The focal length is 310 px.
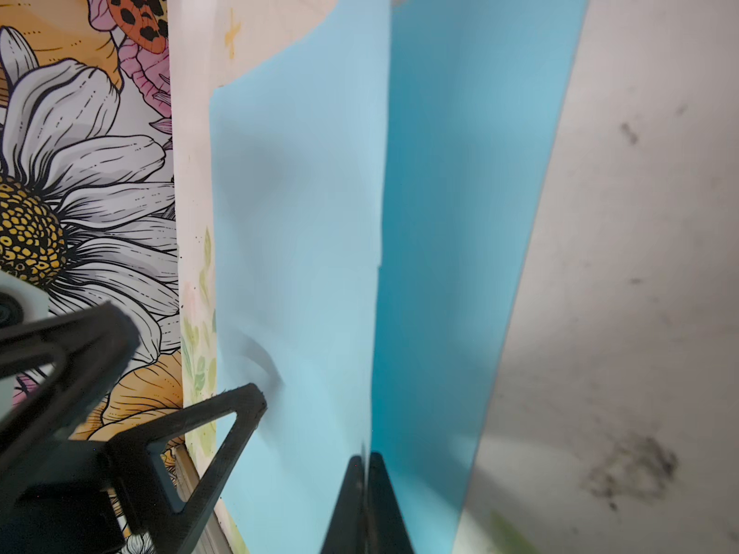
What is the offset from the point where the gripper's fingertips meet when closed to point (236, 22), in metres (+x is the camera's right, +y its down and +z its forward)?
(-0.071, -0.181, 0.077)

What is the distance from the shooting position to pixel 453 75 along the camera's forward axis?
0.076 metres

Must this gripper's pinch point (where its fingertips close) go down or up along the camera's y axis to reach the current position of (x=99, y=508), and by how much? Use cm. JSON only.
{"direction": "down", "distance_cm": 4.6}

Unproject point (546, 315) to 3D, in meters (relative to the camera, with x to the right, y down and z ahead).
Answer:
(0.040, 0.008, 0.071)

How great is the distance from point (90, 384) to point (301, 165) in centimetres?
9.0

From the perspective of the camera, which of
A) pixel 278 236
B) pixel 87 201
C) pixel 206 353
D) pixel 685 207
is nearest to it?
pixel 685 207

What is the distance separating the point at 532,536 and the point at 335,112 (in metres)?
0.125

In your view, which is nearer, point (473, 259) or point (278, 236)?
point (473, 259)

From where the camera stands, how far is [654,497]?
60mm

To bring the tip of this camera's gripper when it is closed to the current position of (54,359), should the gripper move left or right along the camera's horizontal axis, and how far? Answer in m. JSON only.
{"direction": "left", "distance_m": 0.077}

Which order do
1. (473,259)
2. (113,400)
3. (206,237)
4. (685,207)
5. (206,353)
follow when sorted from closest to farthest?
1. (685,207)
2. (473,259)
3. (206,237)
4. (206,353)
5. (113,400)

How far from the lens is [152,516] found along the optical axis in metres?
0.142

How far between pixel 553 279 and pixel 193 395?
0.360 meters

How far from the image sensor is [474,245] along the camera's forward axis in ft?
0.258

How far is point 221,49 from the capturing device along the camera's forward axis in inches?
7.47

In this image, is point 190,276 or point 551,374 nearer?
point 551,374

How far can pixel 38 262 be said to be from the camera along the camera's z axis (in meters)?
0.308

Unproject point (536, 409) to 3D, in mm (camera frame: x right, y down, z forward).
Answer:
(40, 30, 74)

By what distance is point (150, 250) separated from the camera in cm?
36.7

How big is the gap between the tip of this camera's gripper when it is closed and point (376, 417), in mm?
20

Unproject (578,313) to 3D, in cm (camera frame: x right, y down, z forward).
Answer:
(4.4, 0.7, 6.7)

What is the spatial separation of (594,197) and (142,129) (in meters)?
0.433

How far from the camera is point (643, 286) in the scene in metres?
0.059

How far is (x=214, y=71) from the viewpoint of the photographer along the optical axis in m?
0.200

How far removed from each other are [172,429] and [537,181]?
19.0 centimetres

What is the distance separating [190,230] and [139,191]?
136mm

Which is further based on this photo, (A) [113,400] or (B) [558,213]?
(A) [113,400]
